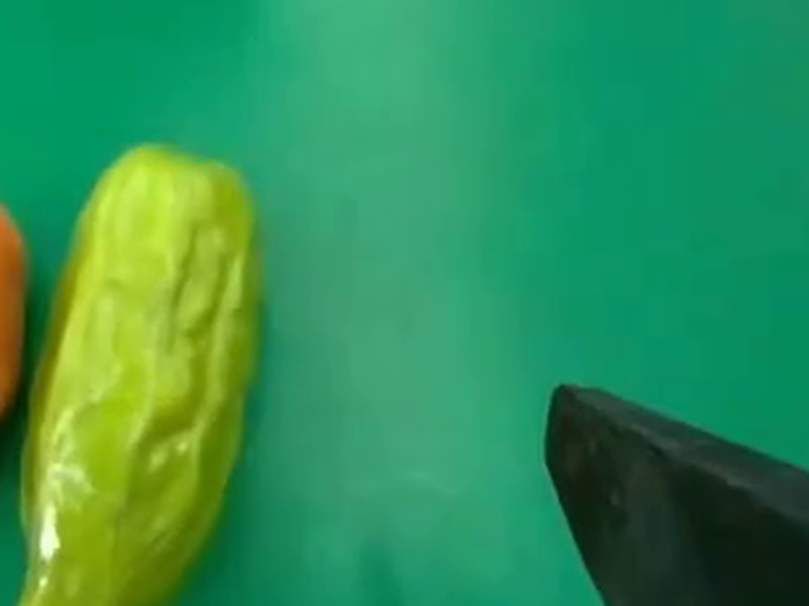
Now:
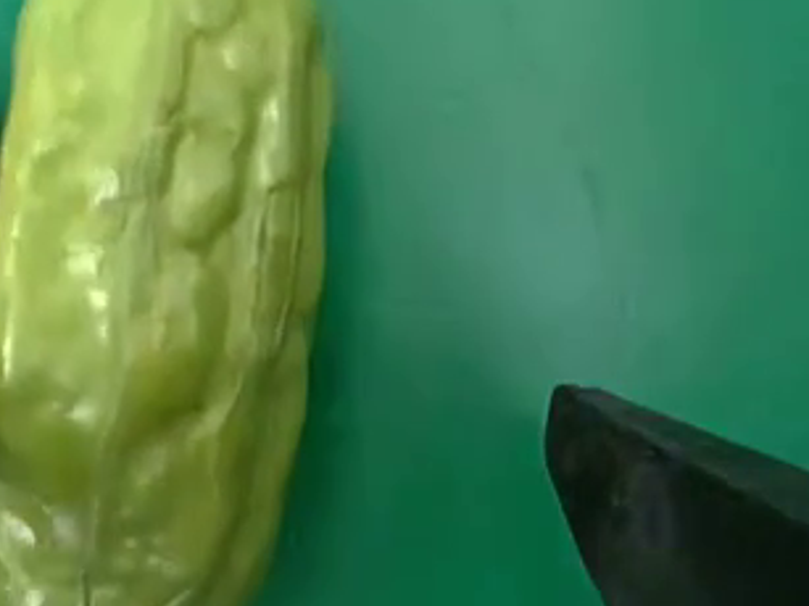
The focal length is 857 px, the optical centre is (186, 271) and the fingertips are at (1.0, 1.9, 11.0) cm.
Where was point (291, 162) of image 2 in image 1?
[243, 298]
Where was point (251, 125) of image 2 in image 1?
[223, 276]
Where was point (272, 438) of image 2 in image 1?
[225, 452]
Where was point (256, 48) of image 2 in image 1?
[228, 236]
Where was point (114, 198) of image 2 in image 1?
[147, 307]
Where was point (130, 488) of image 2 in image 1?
[144, 470]
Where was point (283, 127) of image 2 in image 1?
[240, 279]
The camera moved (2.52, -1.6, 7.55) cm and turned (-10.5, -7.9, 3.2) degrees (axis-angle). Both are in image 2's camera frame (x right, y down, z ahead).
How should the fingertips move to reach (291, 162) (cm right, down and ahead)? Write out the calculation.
In image 1: (243, 298)
Lens distortion: small
Corrected for the turn = (243, 298) rotated by (10.5, 7.9, -3.2) degrees = (362, 132)
Shift in x = 362 − 291 = 71 px
Pixels from centre = 362 − 186 = 176 px
Depth = (focal length × move right − pixels from centre × move ahead) ÷ shift = (857 × 2.52 − 176 × 7.55) ÷ 71 = (2159.64 − 1328.8) ÷ 71 = 830.84 ÷ 71 = 11.7 cm
Right of the camera = (x − centre x) × depth ÷ focal length = (291 − 186) × 11.7 ÷ 857 = 1.4 cm
Down from the camera = (y − centre y) × depth ÷ focal length = (162 − 271) × 11.7 ÷ 857 = -1.5 cm
Offset = (right, down, depth) − fingertips = (1.4, -1.5, 11.7) − (1.0, 1.9, 11.0) = (0.4, -3.4, 0.7) cm
Between the fingers? no
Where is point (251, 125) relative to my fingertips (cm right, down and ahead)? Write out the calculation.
In image 1: (223, 276)
Lens distortion: small
Corrected for the turn = (223, 276) rotated by (10.5, 7.9, -3.2) degrees = (340, 110)
Shift in x = 340 − 251 = 89 px
Pixels from centre = 340 − 186 = 154 px
Depth = (focal length × move right − pixels from centre × move ahead) ÷ shift = (857 × 2.52 − 154 × 7.55) ÷ 89 = (2159.64 − 1162.7) ÷ 89 = 996.94 ÷ 89 = 11.2 cm
Right of the camera = (x − centre x) × depth ÷ focal length = (251 − 186) × 11.2 ÷ 857 = 0.8 cm
Down from the camera = (y − centre y) × depth ÷ focal length = (125 − 271) × 11.2 ÷ 857 = -1.9 cm
Offset = (right, down, depth) − fingertips = (0.8, -1.9, 11.2) − (1.0, 1.9, 11.0) = (-0.2, -3.8, 0.2) cm
Between the fingers? no
